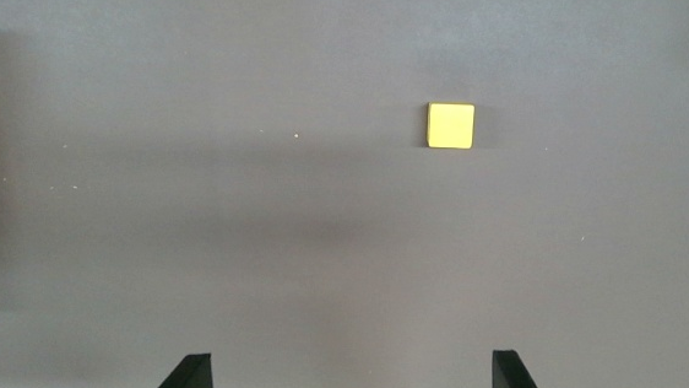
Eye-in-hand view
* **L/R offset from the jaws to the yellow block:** Right: 90mm.
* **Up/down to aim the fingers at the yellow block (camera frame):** Up.
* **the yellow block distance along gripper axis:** 392mm.
